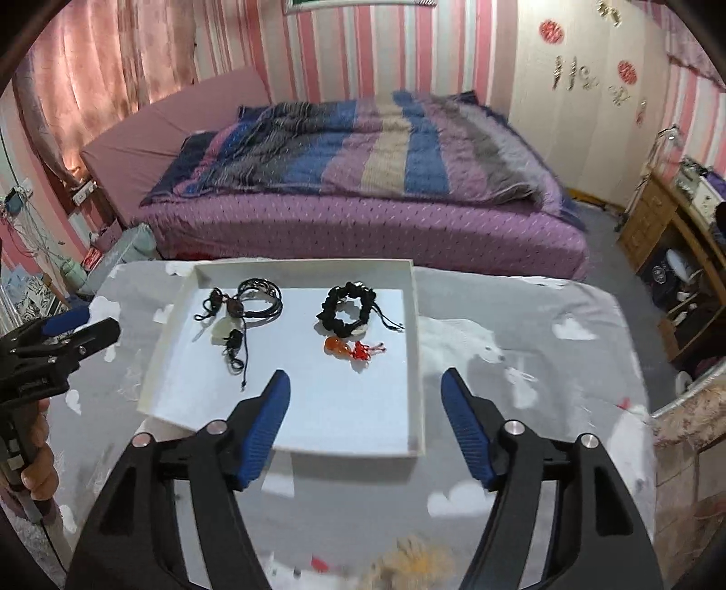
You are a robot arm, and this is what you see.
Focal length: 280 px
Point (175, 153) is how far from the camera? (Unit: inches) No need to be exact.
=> Around 52 in.
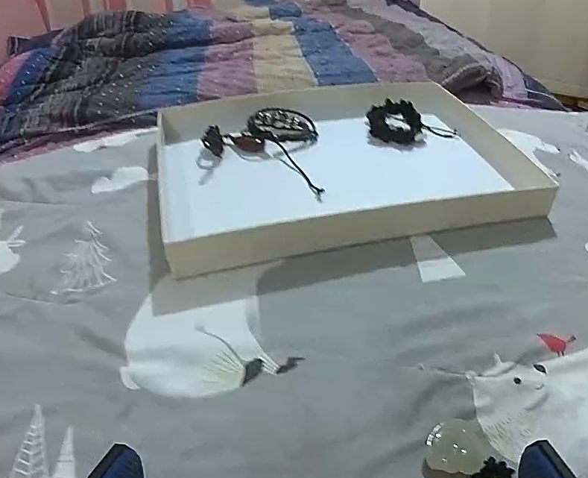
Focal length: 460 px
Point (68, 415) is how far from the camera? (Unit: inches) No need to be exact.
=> Around 9 in.
